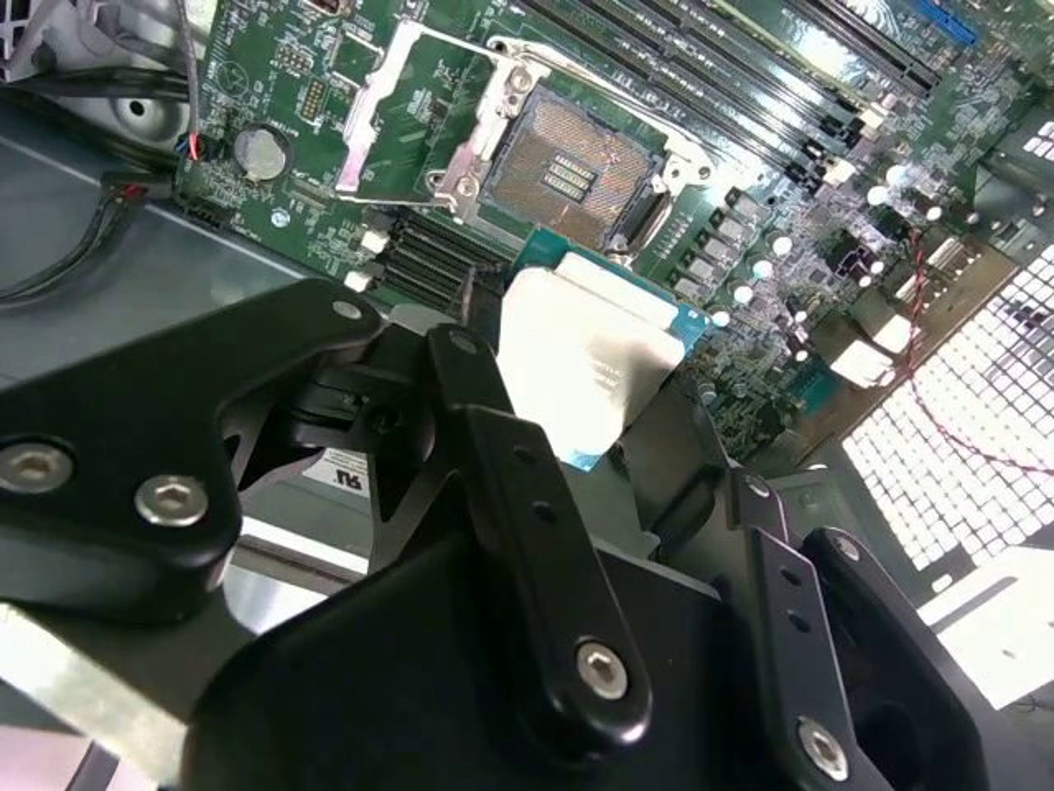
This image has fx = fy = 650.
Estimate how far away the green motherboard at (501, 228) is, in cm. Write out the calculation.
True span ≈ 31.3 cm
Opposite edges: (229, 228), (967, 228)
Span in pixels = 967 - 229 = 738 px
Depth = focal length × true span / span in pixels = 650 × 31.3 / 738 = 27.6 cm
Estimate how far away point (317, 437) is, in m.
0.10
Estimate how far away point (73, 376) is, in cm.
7.0
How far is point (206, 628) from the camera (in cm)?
6.3
